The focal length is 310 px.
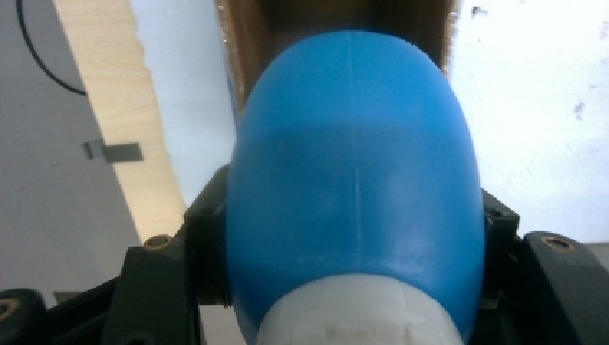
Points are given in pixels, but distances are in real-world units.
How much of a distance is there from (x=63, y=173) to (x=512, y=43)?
1.238 meters

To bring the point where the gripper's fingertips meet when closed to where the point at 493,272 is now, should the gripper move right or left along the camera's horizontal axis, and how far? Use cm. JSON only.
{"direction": "right", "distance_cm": 3.8}

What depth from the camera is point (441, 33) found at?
0.430 ft

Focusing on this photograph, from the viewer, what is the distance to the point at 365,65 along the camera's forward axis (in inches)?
2.94

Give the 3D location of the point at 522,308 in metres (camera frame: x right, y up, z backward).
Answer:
(0.048, -0.030, -0.069)

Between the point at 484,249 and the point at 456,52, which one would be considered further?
the point at 456,52

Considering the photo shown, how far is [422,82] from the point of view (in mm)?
75

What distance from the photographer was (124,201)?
3.457 feet

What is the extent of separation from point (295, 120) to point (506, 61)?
0.297m

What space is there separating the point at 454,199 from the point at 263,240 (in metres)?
0.042

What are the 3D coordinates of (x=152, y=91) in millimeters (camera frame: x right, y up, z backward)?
(-151, 81, -308)

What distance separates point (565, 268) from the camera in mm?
63

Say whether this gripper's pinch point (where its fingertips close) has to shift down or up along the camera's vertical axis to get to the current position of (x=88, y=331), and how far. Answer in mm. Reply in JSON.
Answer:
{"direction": "down", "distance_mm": 26}

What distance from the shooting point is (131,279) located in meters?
0.061

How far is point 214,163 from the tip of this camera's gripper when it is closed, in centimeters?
24.3

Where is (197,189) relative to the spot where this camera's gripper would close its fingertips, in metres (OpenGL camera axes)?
(-0.128, -0.010, -0.230)

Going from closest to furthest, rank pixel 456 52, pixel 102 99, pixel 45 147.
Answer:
pixel 456 52, pixel 102 99, pixel 45 147

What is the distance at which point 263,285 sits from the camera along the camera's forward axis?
2.59 inches

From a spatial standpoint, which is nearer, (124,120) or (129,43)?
(129,43)

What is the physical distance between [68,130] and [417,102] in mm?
1180

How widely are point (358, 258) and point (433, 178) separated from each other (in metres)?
0.023

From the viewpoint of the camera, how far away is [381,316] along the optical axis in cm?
5.3

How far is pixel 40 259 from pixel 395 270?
1.527 meters

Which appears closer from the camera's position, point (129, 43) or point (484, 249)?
point (484, 249)

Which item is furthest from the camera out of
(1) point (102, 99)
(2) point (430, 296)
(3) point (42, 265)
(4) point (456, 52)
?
(3) point (42, 265)

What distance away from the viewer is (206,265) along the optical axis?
0.078 meters

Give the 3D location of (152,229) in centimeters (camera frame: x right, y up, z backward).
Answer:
(-18.7, -6.9, -38.2)
